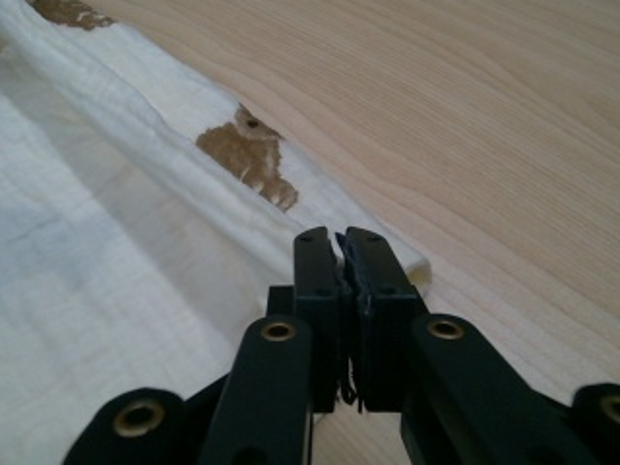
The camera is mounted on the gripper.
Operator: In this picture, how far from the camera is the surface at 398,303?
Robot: Approximately 76mm
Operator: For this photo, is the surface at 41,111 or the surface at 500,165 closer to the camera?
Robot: The surface at 500,165
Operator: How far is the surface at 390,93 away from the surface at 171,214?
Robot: Approximately 131mm
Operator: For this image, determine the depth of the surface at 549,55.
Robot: Approximately 243mm
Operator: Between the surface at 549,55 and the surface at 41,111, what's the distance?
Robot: Approximately 290mm
